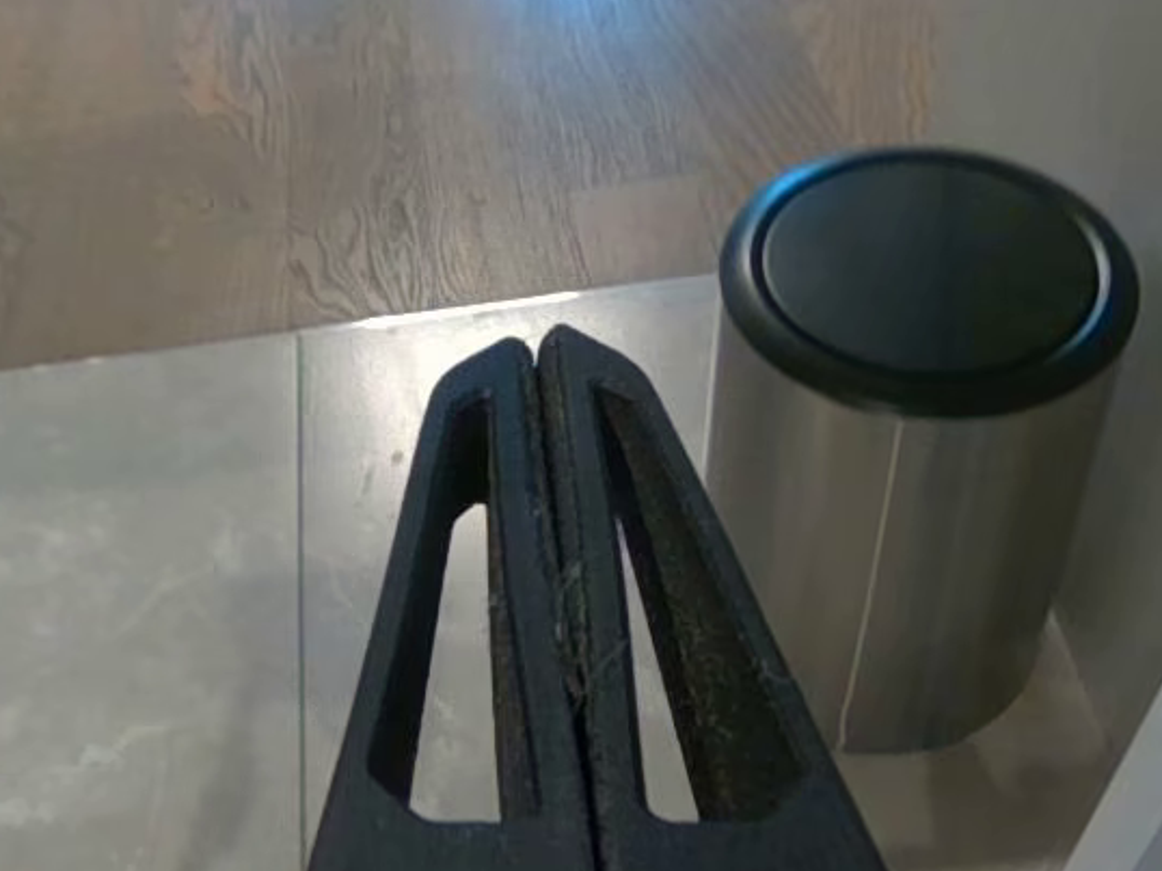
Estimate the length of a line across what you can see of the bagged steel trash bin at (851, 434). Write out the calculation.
Real size ≈ 20.3 cm
Endpoints: (714, 394), (1079, 501)
Size in the image = sqrt((1079 - 714)^2 + (501 - 394)^2) = 380 px
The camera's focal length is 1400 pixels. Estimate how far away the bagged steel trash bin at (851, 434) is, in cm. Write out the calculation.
Distance = focal length * real size / size in the image = 1400 * 20.3 / 380 = 74.8 cm
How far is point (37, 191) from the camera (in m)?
1.35
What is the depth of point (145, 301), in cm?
123.0
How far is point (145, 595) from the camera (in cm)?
102.2
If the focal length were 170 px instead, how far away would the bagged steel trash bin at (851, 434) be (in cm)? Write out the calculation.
Distance = focal length * real size / size in the image = 170 * 20.3 / 380 = 9.1 cm
